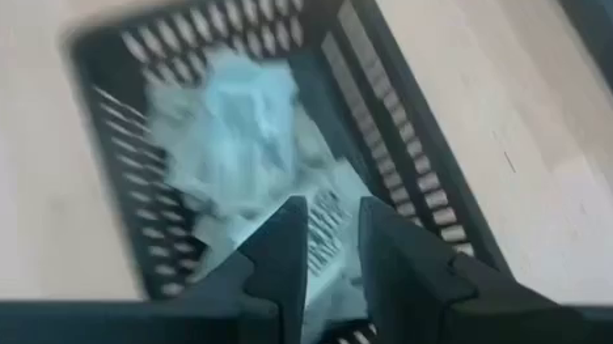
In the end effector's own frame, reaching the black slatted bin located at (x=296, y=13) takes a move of 7 millimeters to the left, 49 millimeters up and 100 millimeters forward.
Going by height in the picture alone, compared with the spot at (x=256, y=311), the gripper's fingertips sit higher.
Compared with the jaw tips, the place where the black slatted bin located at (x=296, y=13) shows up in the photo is higher.
